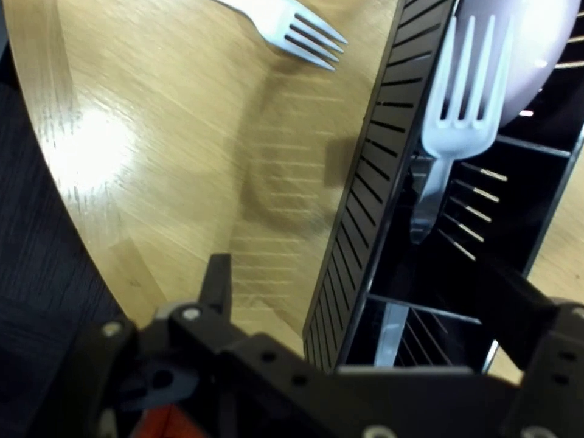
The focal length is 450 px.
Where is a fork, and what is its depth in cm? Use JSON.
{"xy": [457, 139], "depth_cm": 17.5}
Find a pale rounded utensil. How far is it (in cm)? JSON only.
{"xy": [541, 50], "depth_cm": 17.7}
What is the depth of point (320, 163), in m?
0.27
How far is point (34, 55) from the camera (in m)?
0.25
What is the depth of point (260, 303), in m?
0.30
